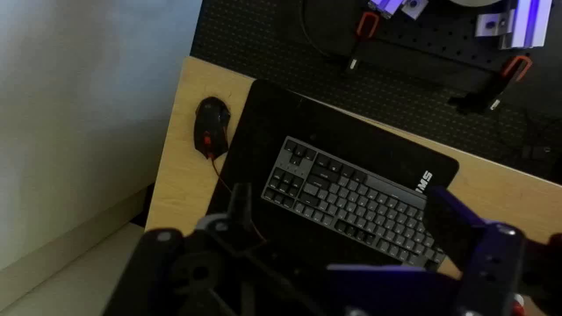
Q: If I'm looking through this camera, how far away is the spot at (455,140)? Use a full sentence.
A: Along the camera's viewing axis, the spot at (455,140) is 126.3 cm out.
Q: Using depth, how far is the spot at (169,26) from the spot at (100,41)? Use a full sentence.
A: From the spot at (169,26) to the spot at (100,41) it is 31.5 cm.
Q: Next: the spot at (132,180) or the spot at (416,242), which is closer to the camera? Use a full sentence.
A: Between the spot at (132,180) and the spot at (416,242), the lens is nearest to the spot at (416,242).
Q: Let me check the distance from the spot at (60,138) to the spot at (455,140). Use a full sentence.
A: The direct distance between the spot at (60,138) and the spot at (455,140) works out to 132.0 cm.
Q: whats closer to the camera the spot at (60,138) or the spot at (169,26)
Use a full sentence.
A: Of the spot at (60,138) and the spot at (169,26), the shallower in depth is the spot at (60,138).
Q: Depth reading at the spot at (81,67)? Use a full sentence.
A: The spot at (81,67) is at a depth of 79.1 cm.
